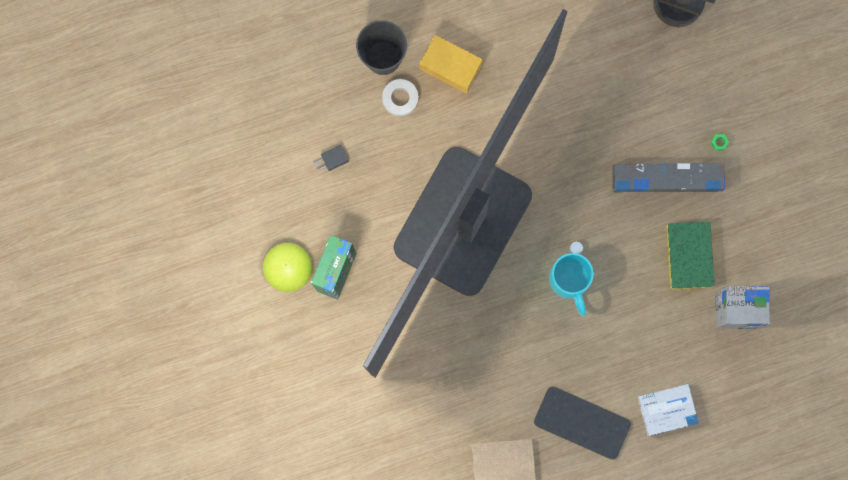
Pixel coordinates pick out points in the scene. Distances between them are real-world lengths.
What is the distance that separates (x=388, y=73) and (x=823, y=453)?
3.219 ft

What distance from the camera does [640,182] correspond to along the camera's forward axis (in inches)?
135.12

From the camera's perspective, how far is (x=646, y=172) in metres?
3.434

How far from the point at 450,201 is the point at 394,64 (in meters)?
0.258

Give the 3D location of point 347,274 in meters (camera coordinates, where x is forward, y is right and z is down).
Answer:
(3.433, -0.130, 0.059)

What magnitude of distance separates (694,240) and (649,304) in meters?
0.133

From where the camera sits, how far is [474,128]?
136.99 inches

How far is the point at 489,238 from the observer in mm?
3449

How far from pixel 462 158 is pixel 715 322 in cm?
51.4

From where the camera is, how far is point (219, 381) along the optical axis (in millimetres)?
3437

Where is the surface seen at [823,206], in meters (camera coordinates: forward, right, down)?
(3.460, 0.684, -0.057)

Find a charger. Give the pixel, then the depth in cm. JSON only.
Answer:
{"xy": [333, 158], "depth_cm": 345.8}

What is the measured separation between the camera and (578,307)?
11.205ft

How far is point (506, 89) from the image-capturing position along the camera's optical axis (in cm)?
348.6

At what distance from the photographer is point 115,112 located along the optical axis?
3.488m
